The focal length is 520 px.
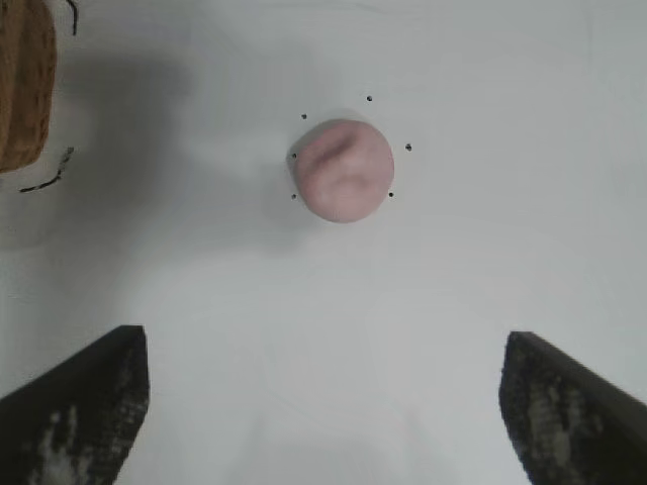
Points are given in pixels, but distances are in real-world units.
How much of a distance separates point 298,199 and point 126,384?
186mm

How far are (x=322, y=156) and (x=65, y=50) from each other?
0.157 meters

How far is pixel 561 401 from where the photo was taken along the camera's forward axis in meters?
0.097

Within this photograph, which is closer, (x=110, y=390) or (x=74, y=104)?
(x=110, y=390)

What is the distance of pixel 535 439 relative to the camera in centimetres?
10.6

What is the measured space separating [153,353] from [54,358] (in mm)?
57

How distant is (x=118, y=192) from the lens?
0.287m

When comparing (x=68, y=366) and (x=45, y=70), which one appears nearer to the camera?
(x=68, y=366)

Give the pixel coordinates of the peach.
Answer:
[344, 168]

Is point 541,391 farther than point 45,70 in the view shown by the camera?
No

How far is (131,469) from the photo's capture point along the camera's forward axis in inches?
11.63

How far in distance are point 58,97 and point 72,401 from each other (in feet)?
0.826

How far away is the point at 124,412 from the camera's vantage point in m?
0.108

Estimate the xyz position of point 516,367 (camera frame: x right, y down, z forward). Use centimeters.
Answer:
(4.2, 3.0, 11.5)

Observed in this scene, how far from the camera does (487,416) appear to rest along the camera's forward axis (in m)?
0.285

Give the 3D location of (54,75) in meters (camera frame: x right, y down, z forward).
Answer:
(-0.150, -0.086, 0.289)

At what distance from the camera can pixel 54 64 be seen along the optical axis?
0.288m

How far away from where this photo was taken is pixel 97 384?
9.5cm
